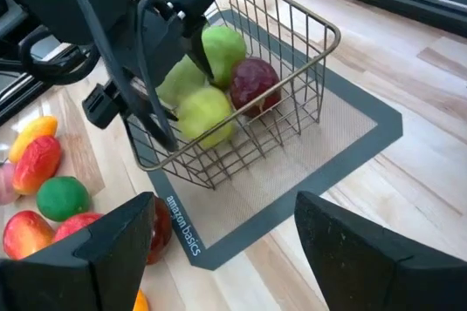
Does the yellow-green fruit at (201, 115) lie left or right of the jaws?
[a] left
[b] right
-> [a] left
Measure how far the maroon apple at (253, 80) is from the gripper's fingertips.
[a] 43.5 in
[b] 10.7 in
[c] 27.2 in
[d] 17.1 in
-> [b] 10.7 in
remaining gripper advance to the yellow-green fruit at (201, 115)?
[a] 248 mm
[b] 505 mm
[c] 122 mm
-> [a] 248 mm
